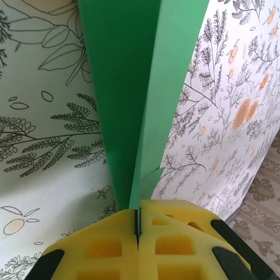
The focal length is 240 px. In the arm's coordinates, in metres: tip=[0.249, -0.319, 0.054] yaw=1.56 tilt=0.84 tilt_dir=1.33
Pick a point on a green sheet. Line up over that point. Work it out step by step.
Green sheet: at (131, 79)
Where the gripper would land: (78, 174)
Offset right in the picture: about 0.031 m
Offset up in the picture: about 0.040 m
Picture right, in the arm's axes = (cos(yaw), sin(yaw)) = (cos(1.56), sin(1.56)) = (0.011, 1.000)
Picture up, in the arm's axes = (-sin(yaw), cos(yaw)) = (-1.000, 0.011)
Move = offset right * picture right + offset up * picture up = 0.031 * (0.011, 1.000) + 0.040 * (-1.000, 0.011) = (-0.040, 0.031) m
Goal = tip + move = (0.249, -0.319) + (-0.040, 0.031) = (0.209, -0.288) m
Length of the move = sqrt((-0.040)^2 + 0.031^2) = 0.051 m
Already lined up (within 0.02 m)? 0.051 >= 0.02, so no
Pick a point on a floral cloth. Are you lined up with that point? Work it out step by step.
Floral cloth: at (10, 141)
Where the gripper would land: (78, 174)
Offset right in the picture: about -0.023 m
Offset up in the picture: about 0.033 m
Picture right, in the arm's axes = (cos(yaw), sin(yaw)) = (cos(1.56), sin(1.56)) = (0.011, 1.000)
Picture up, in the arm's axes = (-sin(yaw), cos(yaw)) = (-1.000, 0.011)
Move = offset right * picture right + offset up * picture up = -0.023 * (0.011, 1.000) + 0.033 * (-1.000, 0.011) = (-0.033, -0.023) m
Goal = tip + move = (0.249, -0.319) + (-0.033, -0.023) = (0.216, -0.342) m
Length of the move = sqrt((-0.033)^2 + (-0.023)^2) = 0.040 m
Lined up (within 0.02 m)? 0.040 >= 0.02, so no
